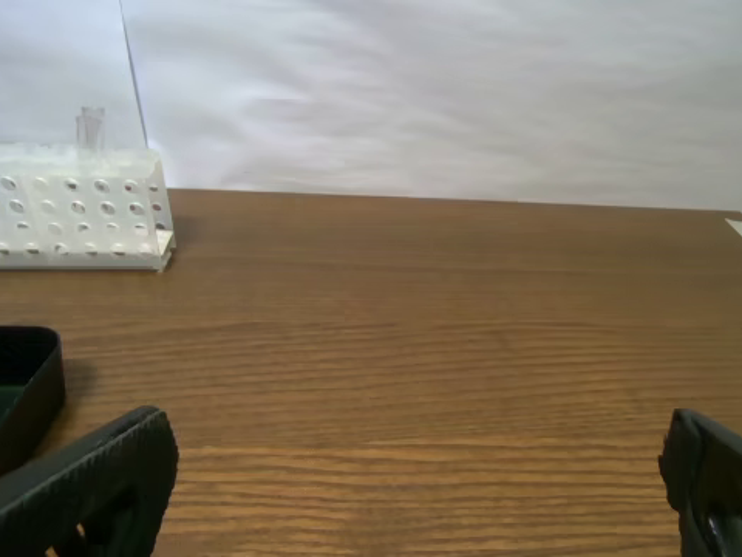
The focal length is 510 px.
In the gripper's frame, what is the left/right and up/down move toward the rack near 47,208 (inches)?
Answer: You'd move 12.2 inches to the left and 2.7 inches down.
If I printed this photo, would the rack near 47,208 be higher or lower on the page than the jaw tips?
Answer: In the photo, the rack near 47,208 appears higher than the jaw tips.
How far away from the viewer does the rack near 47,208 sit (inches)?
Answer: The rack near 47,208 sits about 16.2 inches away.
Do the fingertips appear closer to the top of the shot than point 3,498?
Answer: Yes.
